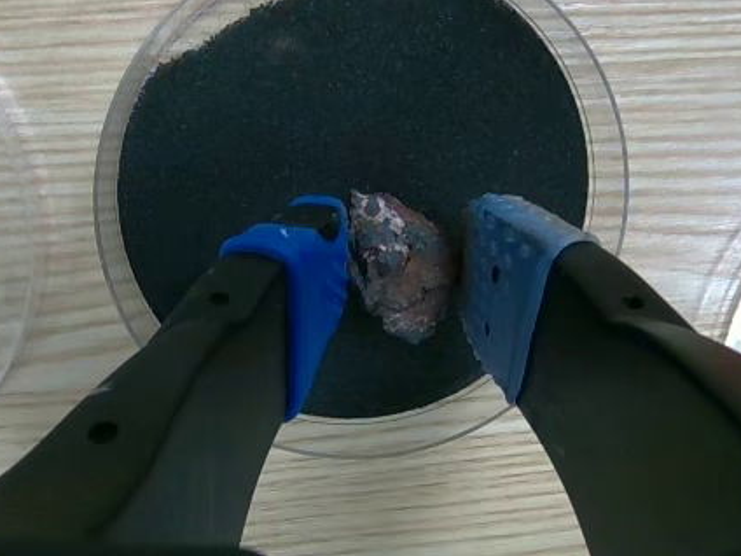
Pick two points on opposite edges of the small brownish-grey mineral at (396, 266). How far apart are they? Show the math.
True size ≈ 2.1 cm
Endpoints: (351, 268), (454, 265)
Apparent size = √((454 - 351)² + (268 - 265)²) = 103 px
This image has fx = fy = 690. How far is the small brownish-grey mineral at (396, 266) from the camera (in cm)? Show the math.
Depth = focal length · true size / apparent size = 690 · 2.1 / 103 = 14.1 cm
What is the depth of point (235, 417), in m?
0.099
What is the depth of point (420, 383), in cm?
13.4
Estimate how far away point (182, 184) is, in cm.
12.0
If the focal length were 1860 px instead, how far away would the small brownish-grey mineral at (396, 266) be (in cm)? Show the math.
Depth = focal length · true size / apparent size = 1860 · 2.1 / 103 = 37.9 cm
